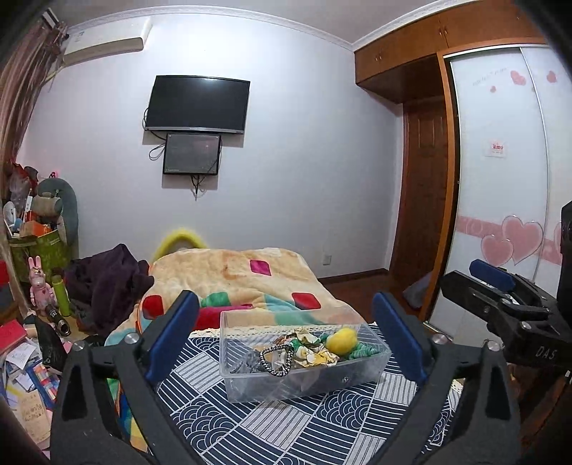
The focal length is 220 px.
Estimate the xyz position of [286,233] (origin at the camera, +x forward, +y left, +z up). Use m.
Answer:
(1.828, 0.002, -0.015)

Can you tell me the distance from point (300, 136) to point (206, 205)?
3.068 feet

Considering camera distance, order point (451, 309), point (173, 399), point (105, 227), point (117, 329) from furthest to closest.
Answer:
1. point (105, 227)
2. point (451, 309)
3. point (117, 329)
4. point (173, 399)

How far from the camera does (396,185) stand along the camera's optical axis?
2225 mm

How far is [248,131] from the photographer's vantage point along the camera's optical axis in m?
1.522

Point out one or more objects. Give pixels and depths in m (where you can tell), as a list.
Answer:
- dark garment (107, 283): 0.550 m
- yellow fuzzy ball (342, 341): 0.282 m
- wooden door (422, 215): 1.935 m
- patchwork blanket (250, 283): 0.752 m
- clear plastic box (371, 368)

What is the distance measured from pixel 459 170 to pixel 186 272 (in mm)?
1604

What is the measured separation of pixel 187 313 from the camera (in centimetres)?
10.0

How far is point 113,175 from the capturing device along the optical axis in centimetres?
117.8

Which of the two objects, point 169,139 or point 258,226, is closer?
point 169,139

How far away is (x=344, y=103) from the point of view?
5.864 ft

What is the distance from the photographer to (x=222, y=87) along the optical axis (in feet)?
4.248

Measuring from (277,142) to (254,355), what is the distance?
160.8cm

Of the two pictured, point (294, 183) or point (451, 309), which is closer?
point (451, 309)

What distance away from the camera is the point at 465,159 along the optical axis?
986 mm

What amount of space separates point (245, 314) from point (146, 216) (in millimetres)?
1332

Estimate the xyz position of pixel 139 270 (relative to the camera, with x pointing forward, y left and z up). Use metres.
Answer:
(0.731, 0.587, -0.156)

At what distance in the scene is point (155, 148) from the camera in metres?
1.277
